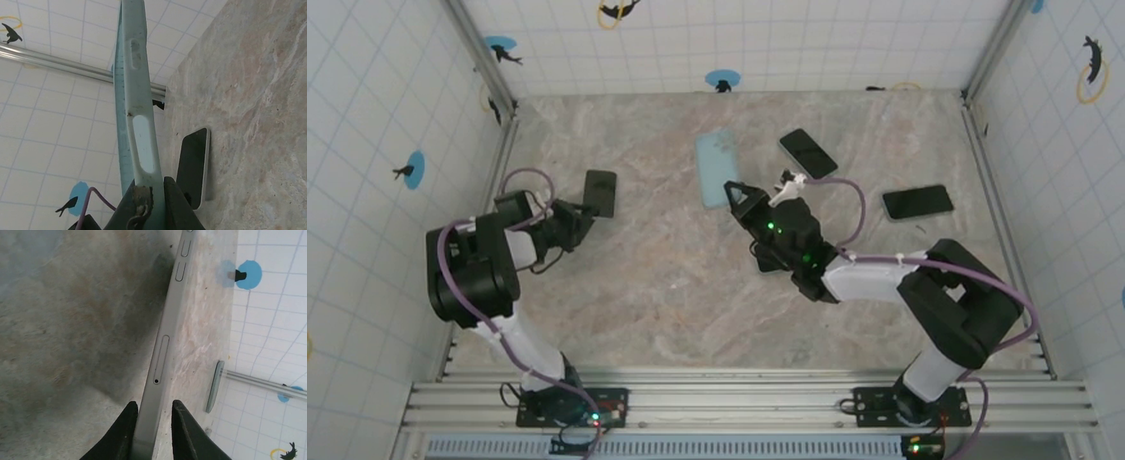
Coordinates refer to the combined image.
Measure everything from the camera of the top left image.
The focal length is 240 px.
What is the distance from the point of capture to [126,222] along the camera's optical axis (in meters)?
0.063

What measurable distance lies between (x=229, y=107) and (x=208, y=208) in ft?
0.542

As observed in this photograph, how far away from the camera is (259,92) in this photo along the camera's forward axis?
1.094 ft

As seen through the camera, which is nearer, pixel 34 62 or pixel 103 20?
pixel 103 20

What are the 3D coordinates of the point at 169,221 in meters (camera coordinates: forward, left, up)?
(0.071, -0.004, -0.031)

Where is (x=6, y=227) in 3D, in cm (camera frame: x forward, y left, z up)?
(56.2, 34.2, -26.1)

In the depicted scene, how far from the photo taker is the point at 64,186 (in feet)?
2.084

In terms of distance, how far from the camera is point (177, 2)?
52.2cm

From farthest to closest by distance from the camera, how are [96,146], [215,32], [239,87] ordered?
[96,146], [215,32], [239,87]

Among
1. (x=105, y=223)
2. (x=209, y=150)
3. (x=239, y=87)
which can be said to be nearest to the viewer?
(x=239, y=87)

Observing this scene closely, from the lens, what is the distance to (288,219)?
24.9cm

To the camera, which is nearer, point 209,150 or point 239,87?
point 239,87

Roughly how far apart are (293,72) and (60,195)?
58.8cm

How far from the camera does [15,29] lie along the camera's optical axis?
64.0 cm

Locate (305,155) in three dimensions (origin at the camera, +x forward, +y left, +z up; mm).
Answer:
(245, -153, -40)

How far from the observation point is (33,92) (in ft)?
2.290

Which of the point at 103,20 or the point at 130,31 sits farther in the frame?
the point at 103,20

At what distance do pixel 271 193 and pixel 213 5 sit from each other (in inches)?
16.10

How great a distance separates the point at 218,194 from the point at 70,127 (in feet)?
1.560

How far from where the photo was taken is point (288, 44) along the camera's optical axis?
0.978ft

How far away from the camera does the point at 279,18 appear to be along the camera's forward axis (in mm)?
325

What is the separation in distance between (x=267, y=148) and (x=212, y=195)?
5.28 inches

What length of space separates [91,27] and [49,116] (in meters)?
0.279
